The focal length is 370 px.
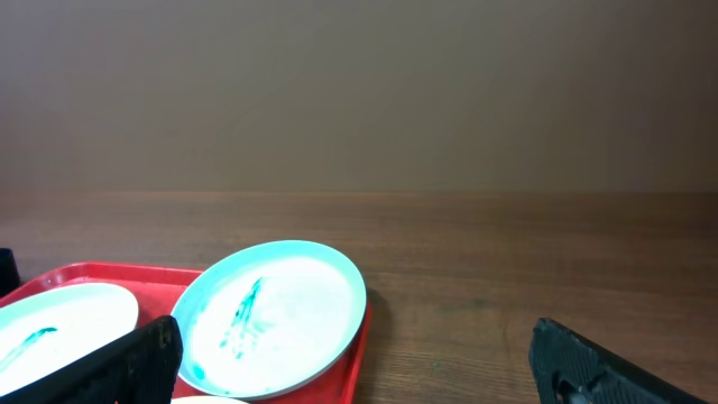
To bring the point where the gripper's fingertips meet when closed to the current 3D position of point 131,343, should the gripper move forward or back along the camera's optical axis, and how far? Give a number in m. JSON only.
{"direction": "back", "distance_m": 0.020}

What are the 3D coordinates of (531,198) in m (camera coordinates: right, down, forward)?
(0.275, -0.004, 0.569)

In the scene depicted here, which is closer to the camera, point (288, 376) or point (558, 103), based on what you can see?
point (288, 376)

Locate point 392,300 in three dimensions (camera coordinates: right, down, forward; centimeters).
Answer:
(3.8, 10.3, 37.8)

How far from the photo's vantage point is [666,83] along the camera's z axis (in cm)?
49.5

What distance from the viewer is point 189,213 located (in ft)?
1.977

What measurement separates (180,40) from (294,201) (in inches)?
12.37

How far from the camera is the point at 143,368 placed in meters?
0.078

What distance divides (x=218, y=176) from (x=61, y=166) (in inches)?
13.50

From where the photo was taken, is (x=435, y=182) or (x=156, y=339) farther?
(x=435, y=182)

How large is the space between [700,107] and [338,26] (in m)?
0.520

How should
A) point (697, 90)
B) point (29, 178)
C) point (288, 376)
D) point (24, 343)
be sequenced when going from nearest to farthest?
1. point (288, 376)
2. point (24, 343)
3. point (697, 90)
4. point (29, 178)

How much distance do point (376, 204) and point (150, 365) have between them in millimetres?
512

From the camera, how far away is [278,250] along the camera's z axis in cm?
41.6

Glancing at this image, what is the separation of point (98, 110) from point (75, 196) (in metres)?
0.185

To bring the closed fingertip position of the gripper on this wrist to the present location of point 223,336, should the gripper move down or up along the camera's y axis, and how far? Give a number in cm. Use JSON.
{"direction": "down", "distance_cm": 8.9}

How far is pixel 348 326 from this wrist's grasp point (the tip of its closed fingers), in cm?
24.6

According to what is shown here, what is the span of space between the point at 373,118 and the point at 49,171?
0.675 metres

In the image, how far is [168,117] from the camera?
0.639 m

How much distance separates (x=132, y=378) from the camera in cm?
7.5

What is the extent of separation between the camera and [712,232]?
1.472 ft

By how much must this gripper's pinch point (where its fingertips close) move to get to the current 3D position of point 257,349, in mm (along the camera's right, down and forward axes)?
(-86, 95, 222)

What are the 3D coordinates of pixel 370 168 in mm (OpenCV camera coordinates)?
(26, -54, 621)

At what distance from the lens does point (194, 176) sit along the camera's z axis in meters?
0.684

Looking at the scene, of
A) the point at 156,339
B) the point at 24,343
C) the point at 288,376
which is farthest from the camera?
the point at 24,343

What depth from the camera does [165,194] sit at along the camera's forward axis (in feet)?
2.259

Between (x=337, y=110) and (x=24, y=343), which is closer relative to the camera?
(x=24, y=343)
